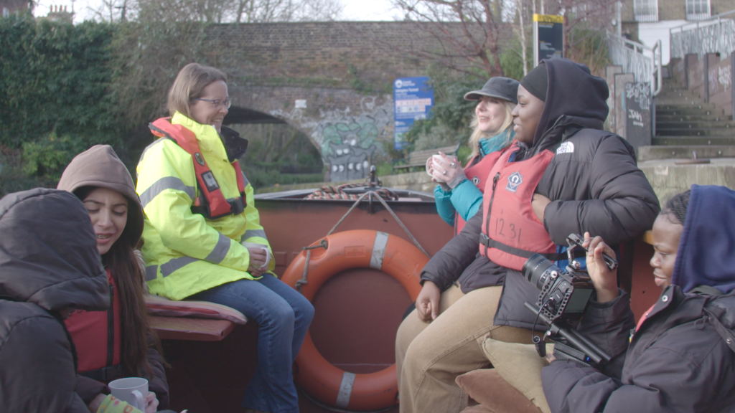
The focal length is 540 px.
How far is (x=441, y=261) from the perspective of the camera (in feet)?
8.23

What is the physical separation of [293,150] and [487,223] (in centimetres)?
3301

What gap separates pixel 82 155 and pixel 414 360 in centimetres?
145

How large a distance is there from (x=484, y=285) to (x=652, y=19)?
27902 mm

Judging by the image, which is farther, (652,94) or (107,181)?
(652,94)

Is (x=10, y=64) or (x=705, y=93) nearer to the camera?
(x=705, y=93)

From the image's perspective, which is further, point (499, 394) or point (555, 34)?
point (555, 34)

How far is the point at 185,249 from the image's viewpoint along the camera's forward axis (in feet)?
8.24

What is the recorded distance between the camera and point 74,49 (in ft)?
52.7

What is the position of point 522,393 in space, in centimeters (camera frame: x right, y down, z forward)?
(51, 62, 180)

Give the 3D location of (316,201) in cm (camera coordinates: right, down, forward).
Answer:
(-34, -3, 367)

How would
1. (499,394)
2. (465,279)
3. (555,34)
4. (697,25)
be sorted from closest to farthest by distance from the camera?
1. (499,394)
2. (465,279)
3. (555,34)
4. (697,25)

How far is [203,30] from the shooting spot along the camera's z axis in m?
16.3

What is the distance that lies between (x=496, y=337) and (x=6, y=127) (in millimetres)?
18060

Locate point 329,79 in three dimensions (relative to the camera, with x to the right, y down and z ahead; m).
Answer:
(-1.14, -3.82, 16.44)

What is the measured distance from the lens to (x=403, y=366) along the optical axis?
90.5 inches

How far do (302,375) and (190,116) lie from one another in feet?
5.19

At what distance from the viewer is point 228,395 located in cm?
306

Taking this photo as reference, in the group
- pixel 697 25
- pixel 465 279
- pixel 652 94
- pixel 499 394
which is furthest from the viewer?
pixel 697 25

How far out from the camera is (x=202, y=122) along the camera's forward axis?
9.27 ft

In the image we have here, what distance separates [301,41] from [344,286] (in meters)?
14.4

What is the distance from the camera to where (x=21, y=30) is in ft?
51.8

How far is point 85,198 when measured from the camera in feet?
6.38
